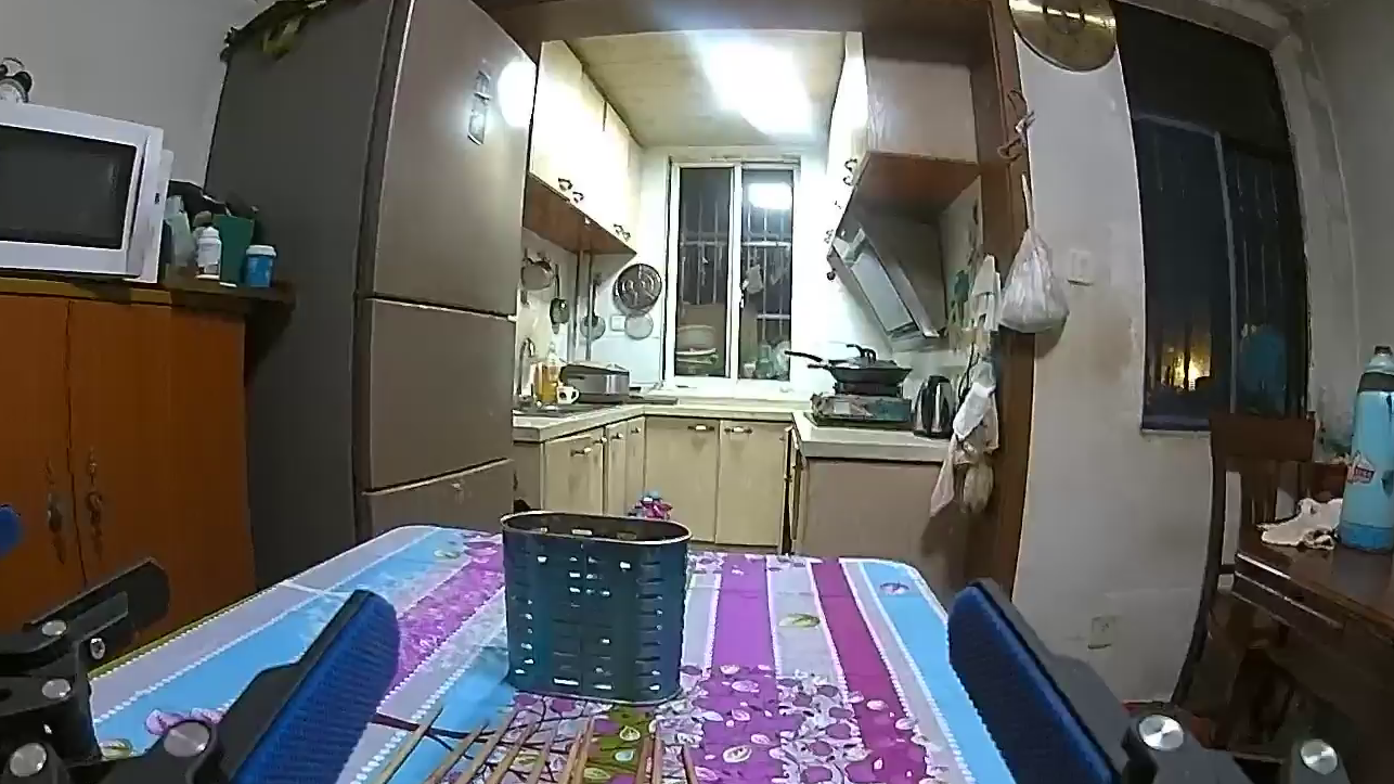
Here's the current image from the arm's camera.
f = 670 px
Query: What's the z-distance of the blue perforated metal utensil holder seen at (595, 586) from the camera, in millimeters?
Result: Close to 491 mm.
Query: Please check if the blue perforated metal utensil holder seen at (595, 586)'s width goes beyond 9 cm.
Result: yes
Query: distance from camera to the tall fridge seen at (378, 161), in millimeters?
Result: About 1071 mm.
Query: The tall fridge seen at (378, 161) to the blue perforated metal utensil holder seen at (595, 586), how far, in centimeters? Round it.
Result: Estimated: 96 cm.
